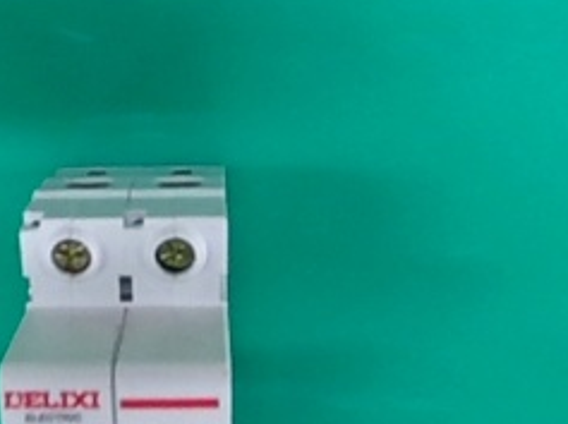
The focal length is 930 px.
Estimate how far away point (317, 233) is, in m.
0.201
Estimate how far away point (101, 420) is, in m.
0.145
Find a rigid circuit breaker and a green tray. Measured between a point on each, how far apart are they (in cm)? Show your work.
Rigid circuit breaker: pixel (116, 372), depth ≈ 14.5 cm
Green tray: pixel (552, 37), depth ≈ 18.9 cm
Offset across the image ≈ 10.4 cm
Depth offset = 18.9 - 14.5 = 4.4 cm
Distance = √(offset across the image² + depth offset²) = √(10.4² + 4.4²) = 11.3 cm
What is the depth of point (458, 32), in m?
0.189
